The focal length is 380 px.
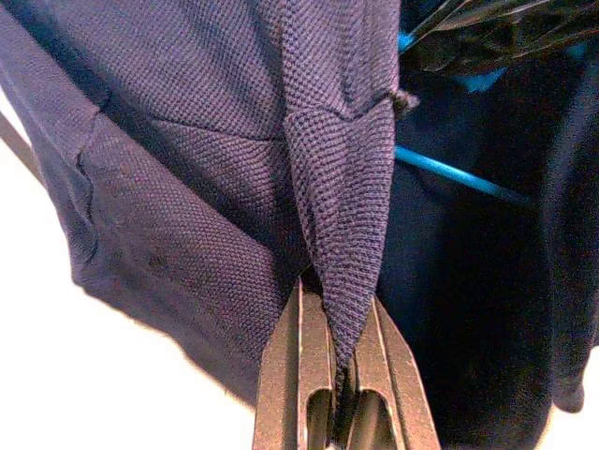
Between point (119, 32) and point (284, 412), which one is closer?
point (284, 412)

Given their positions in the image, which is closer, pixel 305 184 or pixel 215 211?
pixel 305 184

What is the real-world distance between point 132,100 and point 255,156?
38 millimetres

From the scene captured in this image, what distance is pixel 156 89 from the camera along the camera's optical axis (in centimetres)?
10.0

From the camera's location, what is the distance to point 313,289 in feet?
0.262

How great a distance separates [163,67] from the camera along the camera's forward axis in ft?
0.326

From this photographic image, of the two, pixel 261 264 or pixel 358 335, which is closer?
pixel 358 335

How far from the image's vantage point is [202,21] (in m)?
0.092

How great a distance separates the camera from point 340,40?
0.249ft

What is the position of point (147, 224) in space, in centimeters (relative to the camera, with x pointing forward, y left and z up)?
(11.2, 4.6, 0.0)

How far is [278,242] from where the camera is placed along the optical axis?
10.8 centimetres

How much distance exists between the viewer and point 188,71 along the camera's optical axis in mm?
99

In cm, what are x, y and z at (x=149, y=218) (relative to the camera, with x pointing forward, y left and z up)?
(11.1, 4.4, 0.2)

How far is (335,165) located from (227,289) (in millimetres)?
53

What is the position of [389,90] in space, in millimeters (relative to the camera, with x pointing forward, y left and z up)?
(75, -17, 27)

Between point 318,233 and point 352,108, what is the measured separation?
0.026 metres

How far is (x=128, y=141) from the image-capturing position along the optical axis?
0.366 feet

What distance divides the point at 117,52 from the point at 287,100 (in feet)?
0.178

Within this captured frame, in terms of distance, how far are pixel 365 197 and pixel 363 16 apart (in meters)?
0.036

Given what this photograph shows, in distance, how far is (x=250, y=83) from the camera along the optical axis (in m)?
0.092
